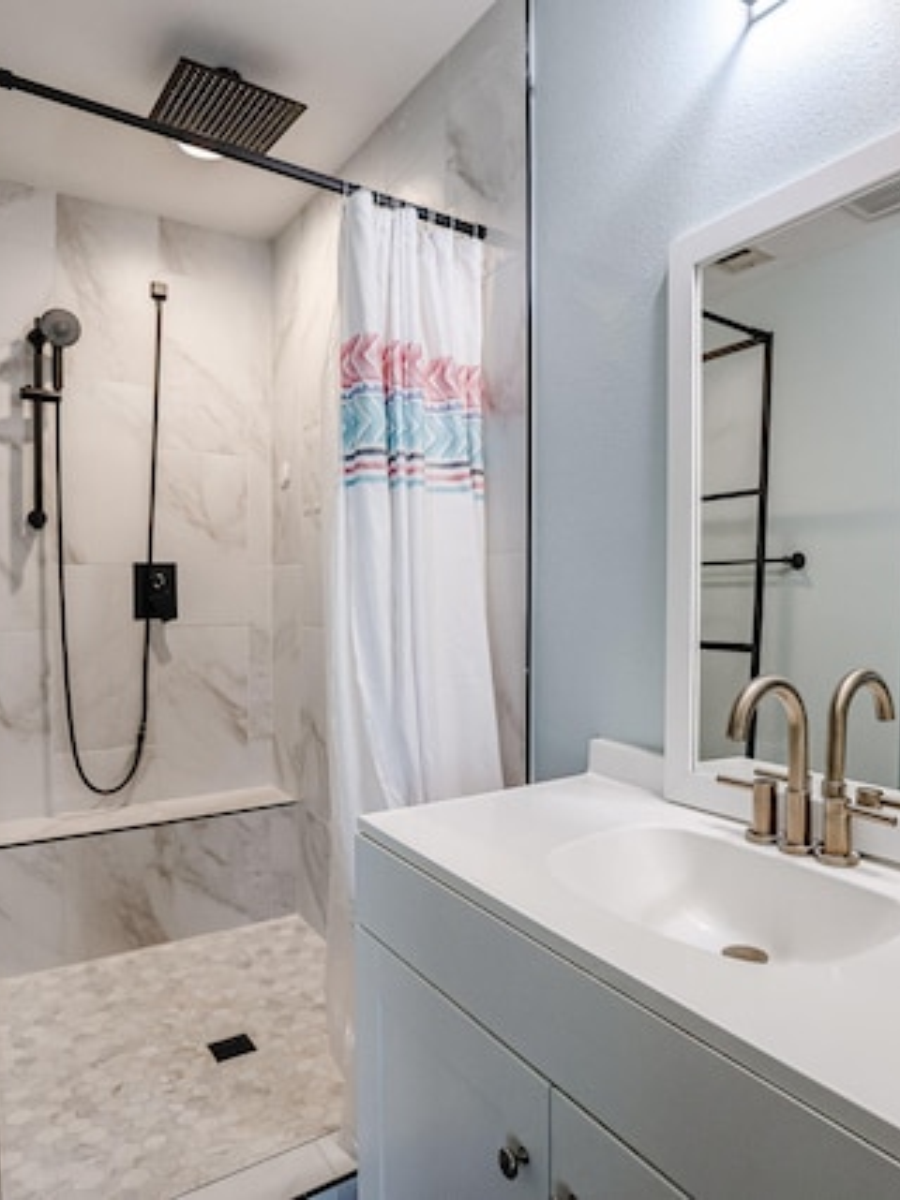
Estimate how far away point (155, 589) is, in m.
2.607
